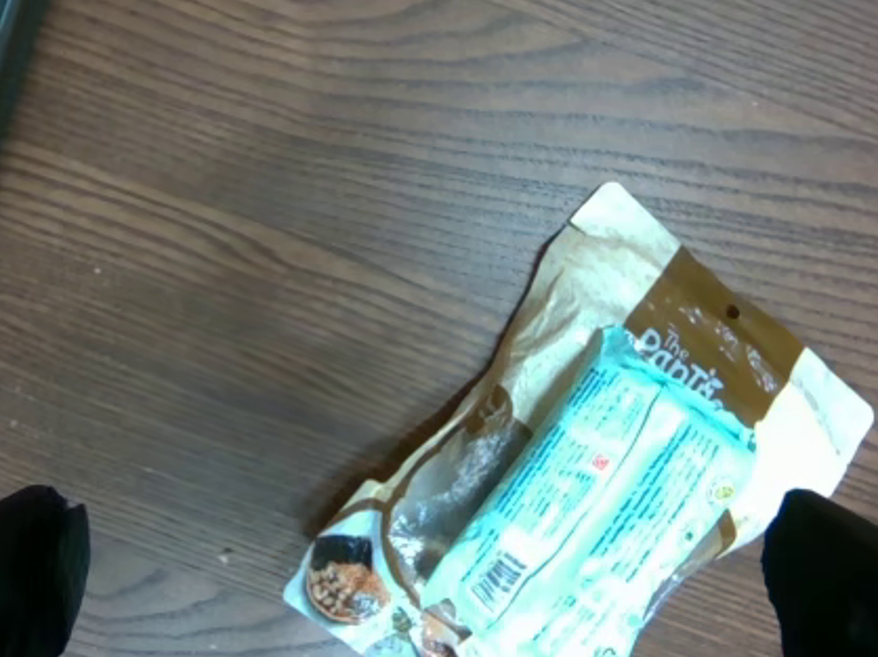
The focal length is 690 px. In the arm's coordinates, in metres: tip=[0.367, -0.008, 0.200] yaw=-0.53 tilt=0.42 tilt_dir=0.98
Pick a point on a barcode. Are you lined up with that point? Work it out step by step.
Barcode: pixel (498, 580)
Where the gripper would land: (386, 346)
Error right in the image: about 0.042 m
Error up in the image: about -0.082 m
Image right, in the arm's axes = (cos(yaw), sin(yaw)) = (cos(-0.53), sin(-0.53)) = (0.863, -0.506)
Image up, in the arm's axes = (-sin(yaw), cos(yaw)) = (0.506, 0.863)
Move = error right * image right + error up * image up = 0.042 * (0.863, -0.506) + (-0.082) * (0.506, 0.863) = (-0.005, -0.092) m
Goal = tip + move = (0.367, -0.008) + (-0.005, -0.092) = (0.362, -0.100) m
Length of the move = sqrt((-0.005)^2 + (-0.092)^2) = 0.092 m
Lined up (within 0.02 m)? 0.092 >= 0.02, so no
